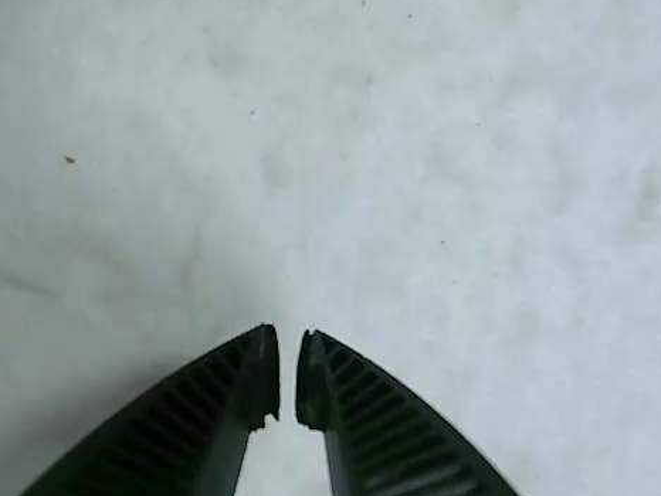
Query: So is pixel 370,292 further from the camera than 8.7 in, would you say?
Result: no
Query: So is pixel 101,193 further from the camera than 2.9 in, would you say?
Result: yes
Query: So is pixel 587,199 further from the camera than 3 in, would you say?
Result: yes
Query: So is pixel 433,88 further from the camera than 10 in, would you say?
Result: no
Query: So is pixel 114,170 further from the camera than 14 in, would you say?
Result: no
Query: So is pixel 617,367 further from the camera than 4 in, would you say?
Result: yes
